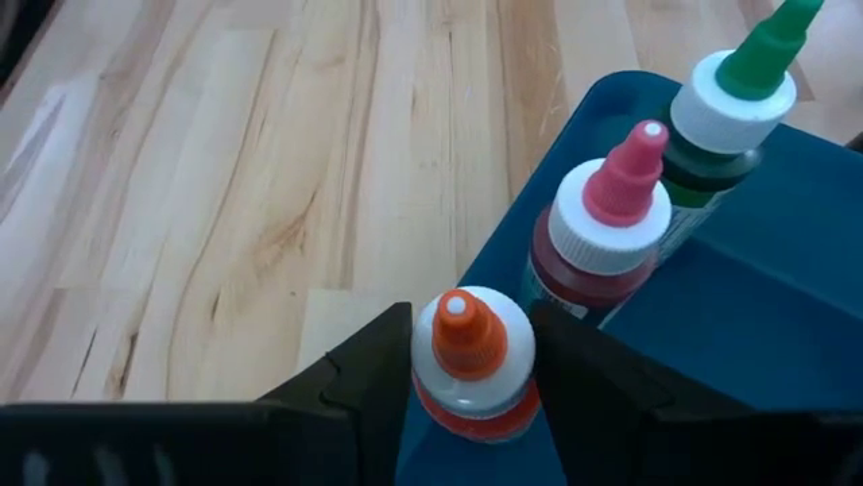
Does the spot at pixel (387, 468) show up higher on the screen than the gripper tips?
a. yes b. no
b.

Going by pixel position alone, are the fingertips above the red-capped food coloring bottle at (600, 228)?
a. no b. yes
a.

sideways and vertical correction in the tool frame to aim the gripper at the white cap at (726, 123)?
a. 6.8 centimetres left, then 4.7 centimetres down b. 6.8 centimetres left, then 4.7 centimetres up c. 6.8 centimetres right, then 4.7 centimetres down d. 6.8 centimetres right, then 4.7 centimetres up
d.

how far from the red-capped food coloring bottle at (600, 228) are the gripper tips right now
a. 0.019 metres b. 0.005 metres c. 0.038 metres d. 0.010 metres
c.

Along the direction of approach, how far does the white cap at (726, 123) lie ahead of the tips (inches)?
0.9 inches

